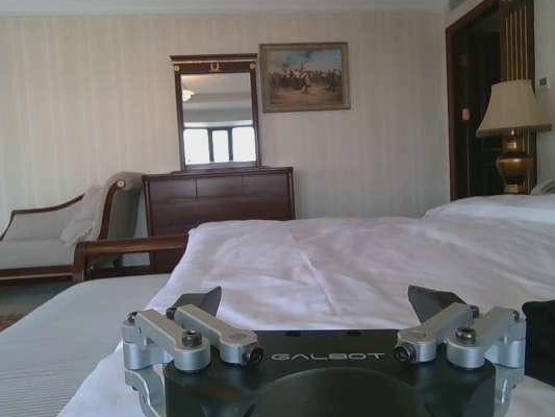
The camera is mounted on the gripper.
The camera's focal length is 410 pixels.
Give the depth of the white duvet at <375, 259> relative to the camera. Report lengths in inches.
About 34.9 in.
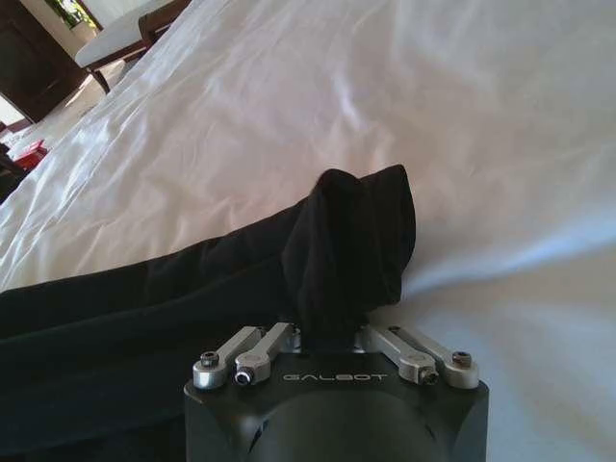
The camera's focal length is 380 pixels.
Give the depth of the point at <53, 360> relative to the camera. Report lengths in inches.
About 9.5 in.
